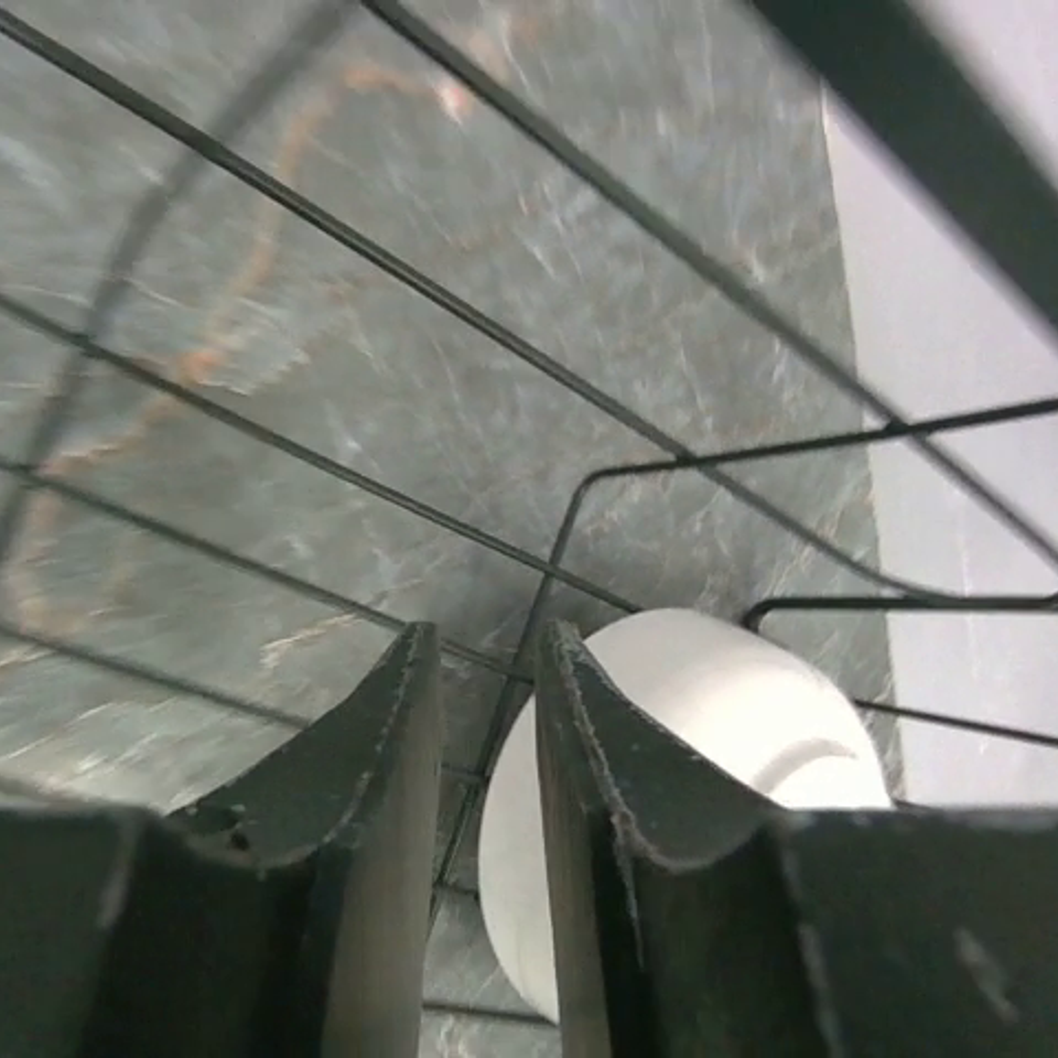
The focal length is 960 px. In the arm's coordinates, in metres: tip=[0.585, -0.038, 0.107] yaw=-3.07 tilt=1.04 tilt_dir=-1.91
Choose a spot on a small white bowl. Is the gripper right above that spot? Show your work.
Small white bowl: pixel (719, 684)
Spot straight below the gripper: (284, 614)
Offset right in the image: about 0.078 m
Offset up in the image: about -0.016 m
Image right, in the arm's axes = (cos(yaw), sin(yaw)) = (cos(-3.07), sin(-3.07)) = (-0.997, -0.072)
Image up, in the arm's axes = (-sin(yaw), cos(yaw)) = (0.072, -0.997)
Move = offset right * image right + offset up * image up = 0.078 * (-0.997, -0.072) + (-0.016) * (0.072, -0.997) = (-0.079, 0.010) m
Target = tip + move = (0.585, -0.038) + (-0.079, 0.010) = (0.506, -0.028) m
Length of the move = sqrt((-0.079)^2 + 0.010^2) = 0.080 m
Lined up (within 0.02 m)? 0.080 >= 0.02, so no
